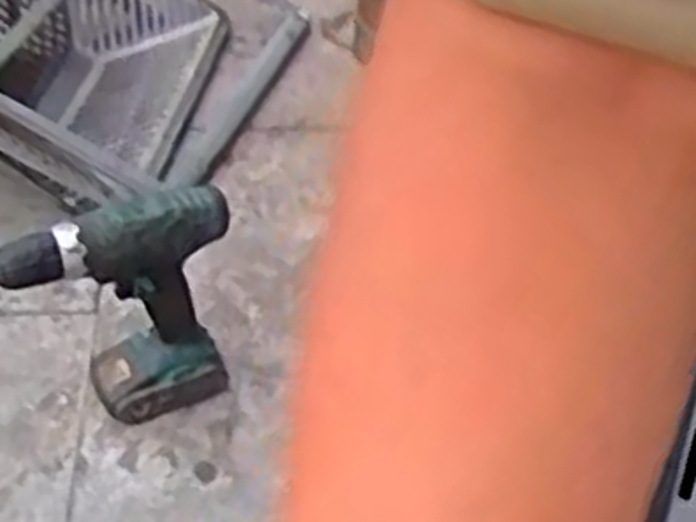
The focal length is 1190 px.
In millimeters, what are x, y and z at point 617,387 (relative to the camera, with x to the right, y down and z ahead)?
(55, 26, 247)

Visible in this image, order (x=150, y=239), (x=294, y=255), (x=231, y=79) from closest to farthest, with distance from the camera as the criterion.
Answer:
1. (x=150, y=239)
2. (x=294, y=255)
3. (x=231, y=79)

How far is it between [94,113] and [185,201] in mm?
543

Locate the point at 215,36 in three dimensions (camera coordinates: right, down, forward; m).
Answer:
(-0.171, -0.290, 1.546)

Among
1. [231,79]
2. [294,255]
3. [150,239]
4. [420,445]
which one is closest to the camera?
[420,445]

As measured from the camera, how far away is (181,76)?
58.71 inches

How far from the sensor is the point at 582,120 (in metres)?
0.236

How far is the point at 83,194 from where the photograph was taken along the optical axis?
137.1 cm

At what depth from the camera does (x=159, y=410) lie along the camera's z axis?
3.521 ft

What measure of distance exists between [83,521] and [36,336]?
0.251 m

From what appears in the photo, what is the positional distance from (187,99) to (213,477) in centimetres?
57.8

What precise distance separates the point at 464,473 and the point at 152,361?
85.2cm

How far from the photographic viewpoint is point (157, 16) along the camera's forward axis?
1.588 m

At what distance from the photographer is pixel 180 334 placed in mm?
1060

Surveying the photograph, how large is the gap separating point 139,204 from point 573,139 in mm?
762

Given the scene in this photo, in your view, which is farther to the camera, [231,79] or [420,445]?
[231,79]

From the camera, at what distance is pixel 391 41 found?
256 mm

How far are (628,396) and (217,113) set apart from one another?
1227 millimetres

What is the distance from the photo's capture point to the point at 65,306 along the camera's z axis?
1190 mm

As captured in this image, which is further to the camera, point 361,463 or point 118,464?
point 118,464

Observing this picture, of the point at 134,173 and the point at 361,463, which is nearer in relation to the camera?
the point at 361,463

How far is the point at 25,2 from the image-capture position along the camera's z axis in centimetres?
157.4

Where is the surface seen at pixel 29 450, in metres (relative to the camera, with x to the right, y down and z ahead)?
(-0.285, 0.170, 1.047)
